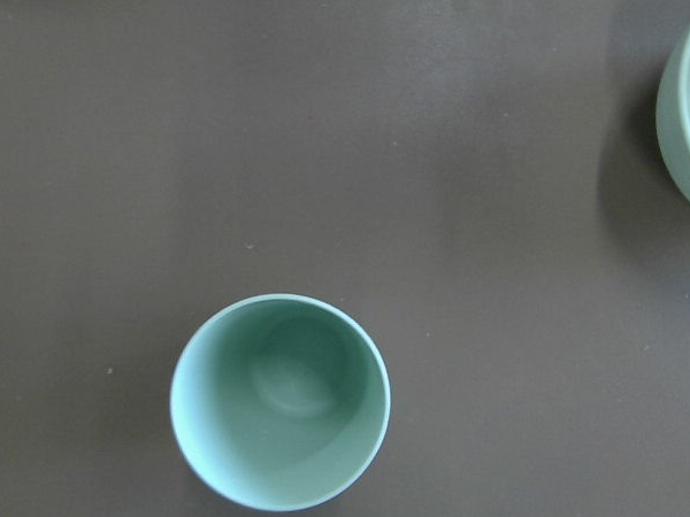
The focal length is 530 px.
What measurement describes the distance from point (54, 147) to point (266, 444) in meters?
0.186

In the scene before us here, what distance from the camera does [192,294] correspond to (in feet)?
0.898

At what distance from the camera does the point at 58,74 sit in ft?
0.913

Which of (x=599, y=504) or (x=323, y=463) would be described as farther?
(x=599, y=504)

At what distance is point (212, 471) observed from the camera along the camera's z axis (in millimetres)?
195

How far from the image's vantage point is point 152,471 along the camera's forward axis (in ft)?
0.891

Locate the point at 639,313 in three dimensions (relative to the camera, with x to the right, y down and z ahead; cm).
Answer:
(15.0, 2.8, 26.8)

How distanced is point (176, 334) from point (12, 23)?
18.5 centimetres

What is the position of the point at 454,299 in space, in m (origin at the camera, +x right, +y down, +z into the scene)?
(0.056, 0.021, 0.271)

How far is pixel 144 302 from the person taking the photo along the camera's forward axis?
0.274 metres

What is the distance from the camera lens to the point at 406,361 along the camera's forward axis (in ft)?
0.887

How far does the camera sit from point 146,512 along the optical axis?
27.1 cm

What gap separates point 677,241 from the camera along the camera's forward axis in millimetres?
269

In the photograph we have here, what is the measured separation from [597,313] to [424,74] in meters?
0.151

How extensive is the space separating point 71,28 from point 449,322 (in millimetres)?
249

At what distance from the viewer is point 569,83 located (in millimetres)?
272

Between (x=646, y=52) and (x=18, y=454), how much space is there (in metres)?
0.383

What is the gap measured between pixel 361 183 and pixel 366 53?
6.8 cm

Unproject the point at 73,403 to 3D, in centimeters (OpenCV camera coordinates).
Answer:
(-13.9, 7.4, 27.3)
